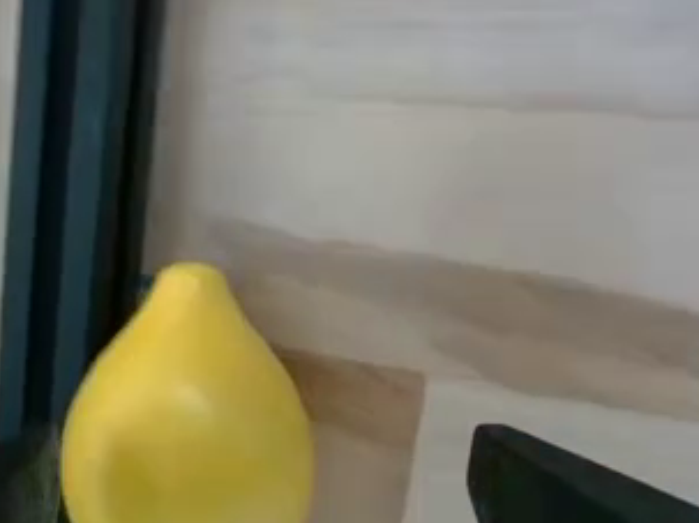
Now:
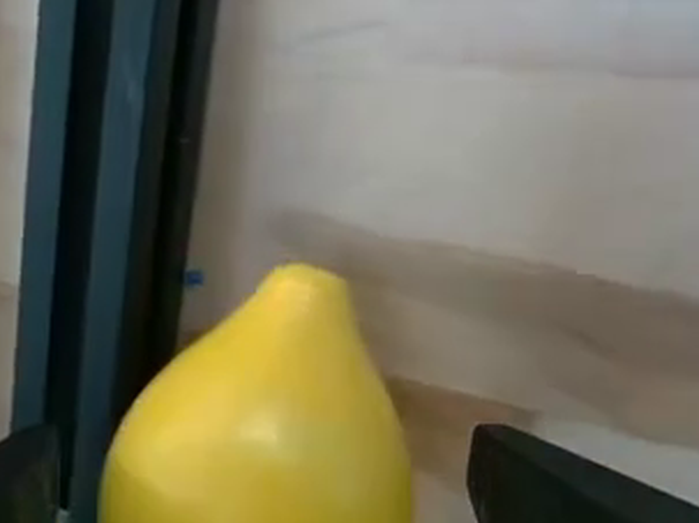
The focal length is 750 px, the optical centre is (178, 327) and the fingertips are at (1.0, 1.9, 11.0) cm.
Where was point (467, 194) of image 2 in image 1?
[369, 204]
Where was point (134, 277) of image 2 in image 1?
[98, 283]
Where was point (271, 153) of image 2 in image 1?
[209, 173]
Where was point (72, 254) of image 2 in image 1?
[46, 263]
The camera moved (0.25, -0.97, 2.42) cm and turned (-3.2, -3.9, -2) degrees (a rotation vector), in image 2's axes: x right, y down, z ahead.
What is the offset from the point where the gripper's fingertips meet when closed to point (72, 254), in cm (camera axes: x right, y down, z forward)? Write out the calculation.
In image 1: (46, 263)
Lens distortion: small
With the camera's turn undone = (46, 263) rotated by (3.2, 3.9, 2) degrees = (100, 218)
Disparity in y = 218 - 254 = -36 px
Pixels from centre = 218 - 327 = -109 px
Depth = (focal length * move down - pixels from centre * move ahead) / disparity = (750 * (-0.97) - (-109) * 2.42) / (-36) = (-727.5 - (-263.78)) / (-36) = -463.72 / (-36) = 12.9 cm
Right of the camera = (x - centre x) * depth / focal length = (72 - 178) * 12.9 / 750 = -1.8 cm
Down from the camera = (y - centre y) * depth / focal length = (254 - 327) * 12.9 / 750 = -1.3 cm
Offset = (right, down, depth) - fingertips = (-1.8, -1.3, 12.9) - (1.0, 1.9, 11.0) = (-2.8, -3.2, 1.9) cm
Is that point where the fingertips would close? no
